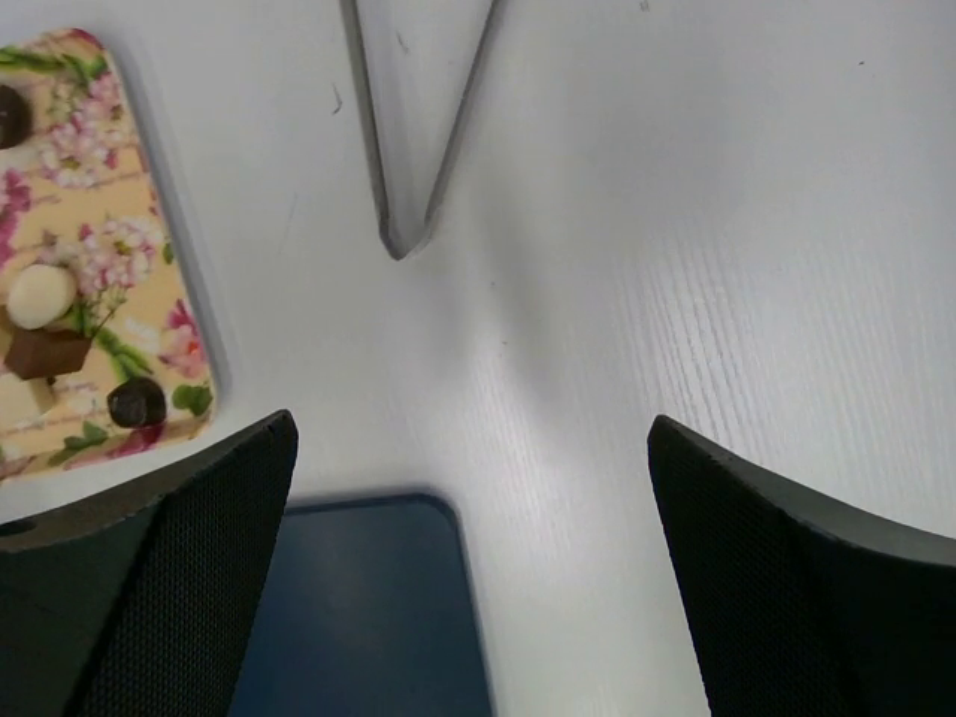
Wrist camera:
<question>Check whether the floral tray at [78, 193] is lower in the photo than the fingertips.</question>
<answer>No.</answer>
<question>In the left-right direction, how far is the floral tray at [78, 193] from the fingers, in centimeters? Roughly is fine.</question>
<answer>Something like 21 centimeters to the left.</answer>
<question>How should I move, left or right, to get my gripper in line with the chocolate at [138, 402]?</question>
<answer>Confirmed: left.</answer>
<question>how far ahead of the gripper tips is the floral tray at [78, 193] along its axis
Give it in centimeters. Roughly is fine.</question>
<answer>Still 18 centimeters.</answer>
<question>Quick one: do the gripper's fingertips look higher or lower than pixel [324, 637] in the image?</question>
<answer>In the image, the gripper's fingertips appear higher than pixel [324, 637].</answer>
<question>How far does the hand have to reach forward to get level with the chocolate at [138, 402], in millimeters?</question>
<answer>That'd be 98 millimeters.</answer>
